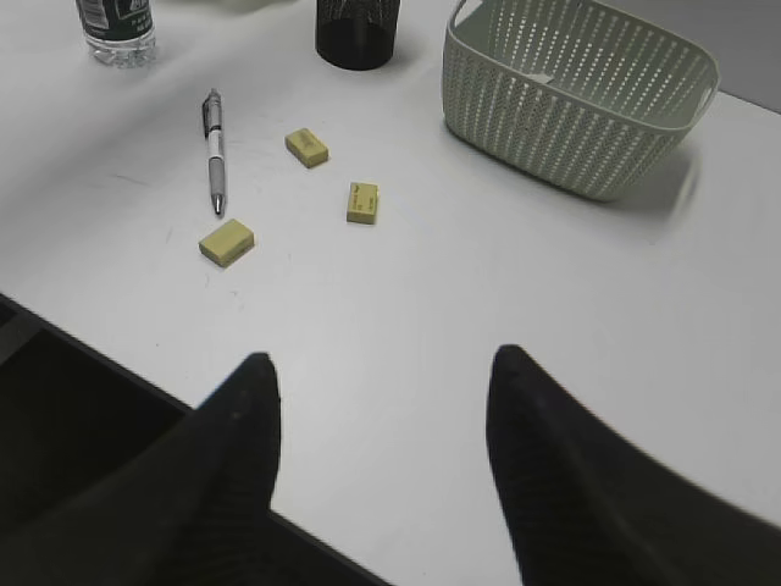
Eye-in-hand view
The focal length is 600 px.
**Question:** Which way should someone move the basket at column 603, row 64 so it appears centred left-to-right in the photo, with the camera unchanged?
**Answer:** Left

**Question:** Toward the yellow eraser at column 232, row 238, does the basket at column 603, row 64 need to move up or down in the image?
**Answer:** Down

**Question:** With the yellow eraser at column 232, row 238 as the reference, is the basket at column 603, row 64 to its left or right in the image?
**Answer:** Right

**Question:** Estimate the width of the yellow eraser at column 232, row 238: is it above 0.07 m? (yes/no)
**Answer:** No

